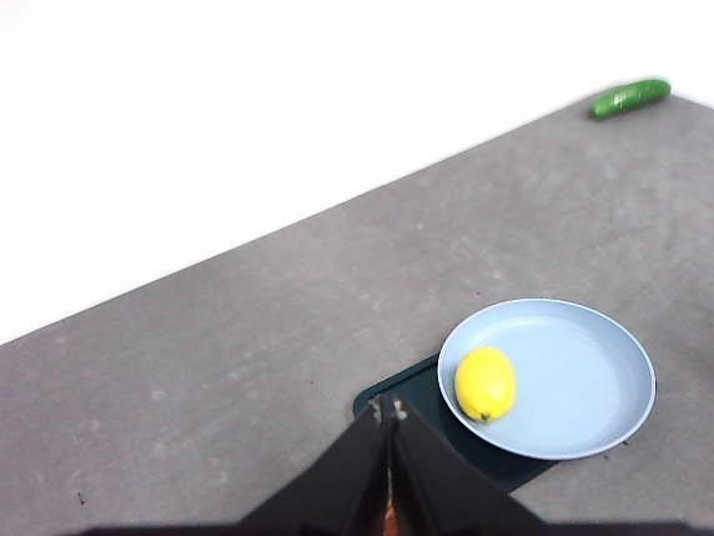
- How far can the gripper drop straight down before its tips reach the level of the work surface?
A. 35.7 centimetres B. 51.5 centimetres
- A. 35.7 centimetres
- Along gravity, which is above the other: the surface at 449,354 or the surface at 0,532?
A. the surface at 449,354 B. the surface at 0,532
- A. the surface at 449,354
